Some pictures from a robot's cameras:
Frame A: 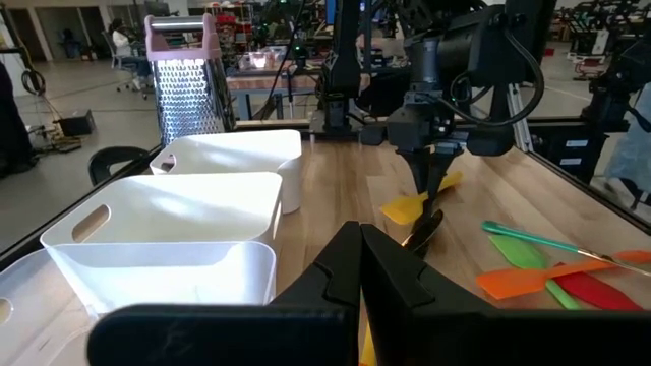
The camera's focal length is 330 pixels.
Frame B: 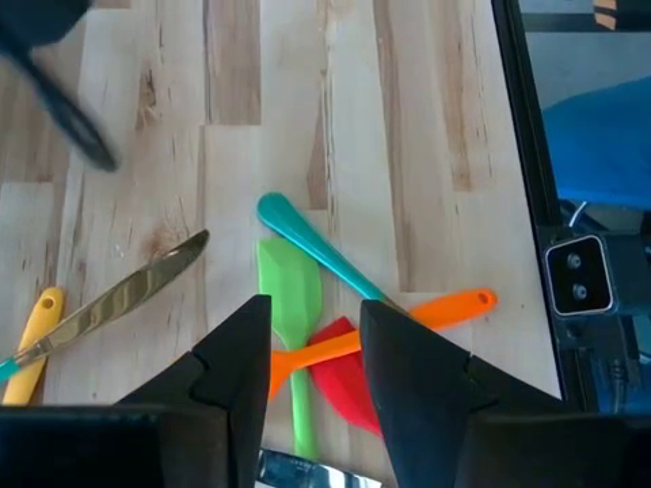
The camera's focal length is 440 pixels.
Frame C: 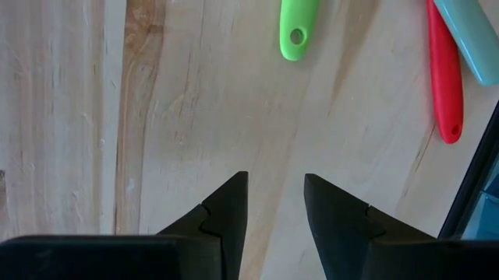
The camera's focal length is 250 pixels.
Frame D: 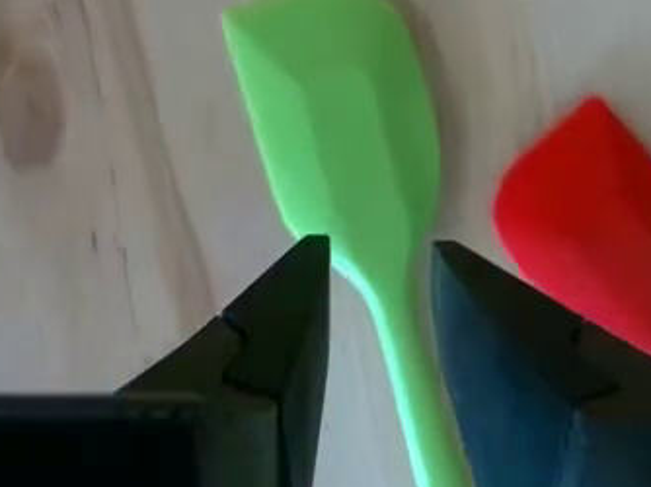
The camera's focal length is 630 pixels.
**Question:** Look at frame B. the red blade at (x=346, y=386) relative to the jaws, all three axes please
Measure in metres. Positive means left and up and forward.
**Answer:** [-0.032, -0.111, 0.120]

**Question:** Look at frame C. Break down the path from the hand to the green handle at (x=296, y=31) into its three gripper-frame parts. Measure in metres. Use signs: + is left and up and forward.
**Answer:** [-0.010, 0.064, 0.028]

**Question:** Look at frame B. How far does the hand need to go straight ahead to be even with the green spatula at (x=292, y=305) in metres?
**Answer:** 0.148

